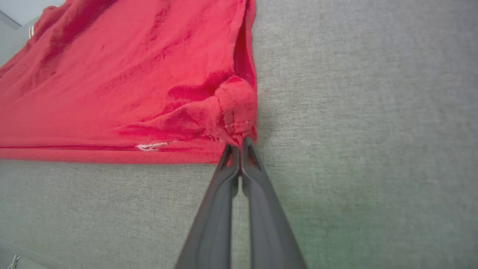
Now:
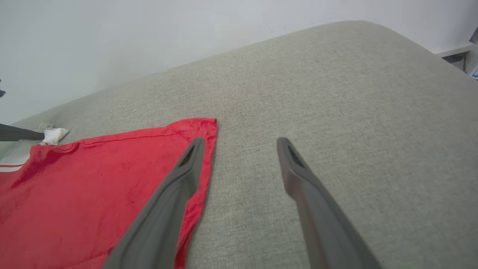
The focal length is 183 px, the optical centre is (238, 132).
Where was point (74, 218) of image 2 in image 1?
[103, 53]
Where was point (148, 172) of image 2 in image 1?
[178, 13]
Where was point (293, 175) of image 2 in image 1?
on the gripper
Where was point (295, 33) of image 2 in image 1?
out of view
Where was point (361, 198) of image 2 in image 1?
[421, 40]
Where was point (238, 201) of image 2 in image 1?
[276, 36]
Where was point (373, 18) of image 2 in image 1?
out of view
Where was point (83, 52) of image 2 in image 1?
out of view
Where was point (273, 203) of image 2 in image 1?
[316, 38]
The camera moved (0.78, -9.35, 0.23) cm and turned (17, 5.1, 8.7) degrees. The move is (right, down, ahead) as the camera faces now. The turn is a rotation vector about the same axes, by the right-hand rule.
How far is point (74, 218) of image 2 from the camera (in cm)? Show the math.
Match in image 1: (103, 53)
Lens distortion: too large to triangulate
Depth by eye ≈ 18.4 cm
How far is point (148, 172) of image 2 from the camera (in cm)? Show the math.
Match in image 1: (178, 13)
Lens distortion: small
Corrected for the turn = (178, 13) rotated by (-17, -5.1, -8.7) degrees = (156, 87)
Shift in y = 87 - 172 = -85 px
Pixels from centre = 87 - 132 = -45 px
Depth = (focal length · move down - pixels from centre · move ahead) / shift = (183 · (-9.35) - (-45) · 0.23) / (-85) = (-1711.05 - (-10.35)) / (-85) = -1700.7 / (-85) = 20.0 cm
